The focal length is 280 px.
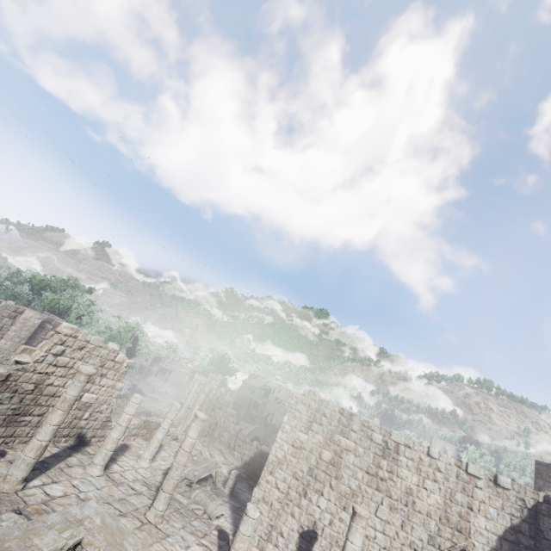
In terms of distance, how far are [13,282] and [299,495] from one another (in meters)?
67.0

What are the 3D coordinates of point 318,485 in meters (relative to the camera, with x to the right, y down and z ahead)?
(1.88, 9.26, 12.16)

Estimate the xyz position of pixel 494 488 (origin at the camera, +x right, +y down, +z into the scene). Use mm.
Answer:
(8693, 8453, 10930)

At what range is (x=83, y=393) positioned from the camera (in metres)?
13.3

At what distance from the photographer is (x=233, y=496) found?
16.4m

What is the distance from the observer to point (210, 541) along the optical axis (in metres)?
11.1

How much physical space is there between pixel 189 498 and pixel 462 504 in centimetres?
1223

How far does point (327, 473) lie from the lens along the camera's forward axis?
1230 centimetres

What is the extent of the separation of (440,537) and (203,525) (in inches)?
378

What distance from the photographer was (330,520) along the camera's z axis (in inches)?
454

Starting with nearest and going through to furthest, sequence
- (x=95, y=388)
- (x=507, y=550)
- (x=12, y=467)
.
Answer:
(x=12, y=467)
(x=507, y=550)
(x=95, y=388)

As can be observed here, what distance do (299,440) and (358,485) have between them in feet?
9.85

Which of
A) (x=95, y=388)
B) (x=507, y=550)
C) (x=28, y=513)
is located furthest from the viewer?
(x=95, y=388)

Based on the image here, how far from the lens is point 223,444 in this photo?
2258 cm

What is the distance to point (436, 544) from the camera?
10539 mm

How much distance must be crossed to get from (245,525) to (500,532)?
9.50 meters

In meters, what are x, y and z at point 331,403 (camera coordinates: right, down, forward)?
(2.74, 6.30, 13.58)

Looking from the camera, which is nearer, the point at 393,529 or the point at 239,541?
the point at 239,541

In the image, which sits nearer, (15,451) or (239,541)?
(239,541)

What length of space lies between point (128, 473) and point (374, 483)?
11.5m

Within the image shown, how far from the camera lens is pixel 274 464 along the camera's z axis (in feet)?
41.5

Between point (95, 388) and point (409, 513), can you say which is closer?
point (409, 513)

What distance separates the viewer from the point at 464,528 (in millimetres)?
10562
